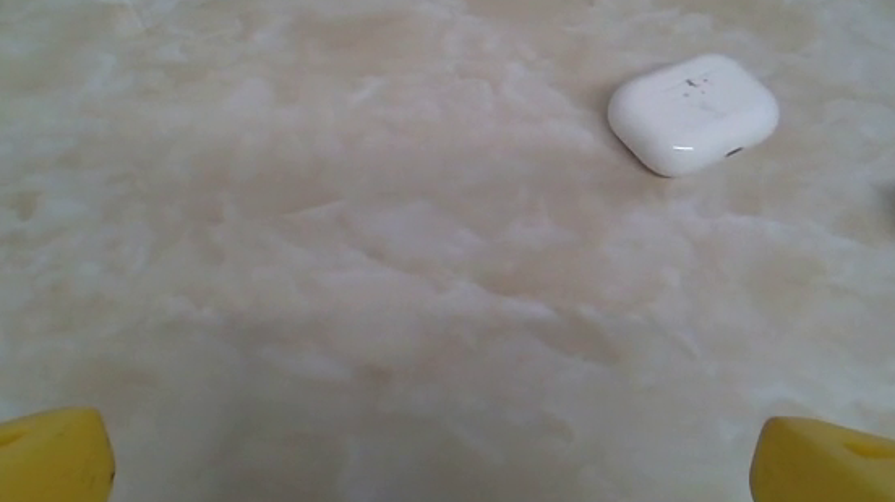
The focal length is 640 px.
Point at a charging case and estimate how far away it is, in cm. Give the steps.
Position in the image: (688, 115)
Endpoints: (623, 141), (762, 86)
Size in pixels = sqrt((762 - 623)**2 + (141 - 86)**2) = 149 px
Actual size ~ 5.8 cm
Distance = focal length * actual size / size in pixels = 640 * 5.8 / 149 = 24.9 cm
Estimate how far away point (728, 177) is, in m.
0.24
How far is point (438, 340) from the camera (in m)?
0.20
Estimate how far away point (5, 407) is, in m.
0.19
